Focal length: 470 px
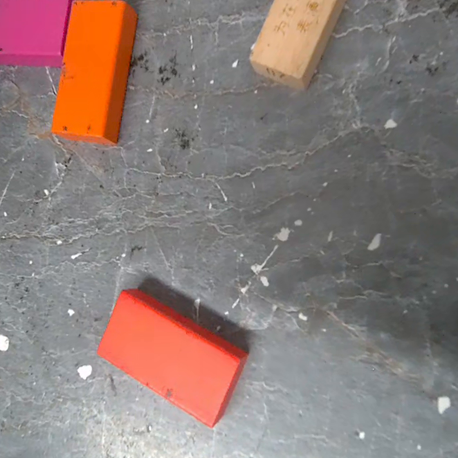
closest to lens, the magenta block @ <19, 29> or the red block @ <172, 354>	red block
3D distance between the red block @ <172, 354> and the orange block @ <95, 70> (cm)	12.6
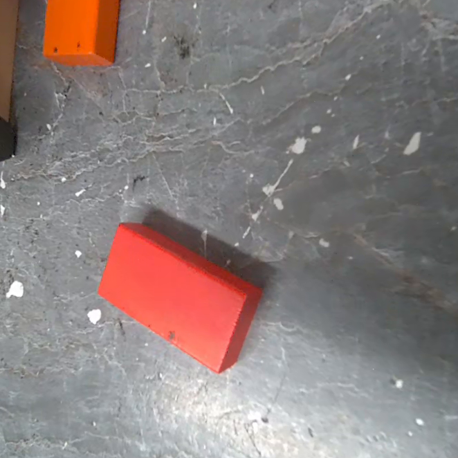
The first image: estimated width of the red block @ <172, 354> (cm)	3.2
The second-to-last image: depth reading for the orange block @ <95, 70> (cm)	21.6
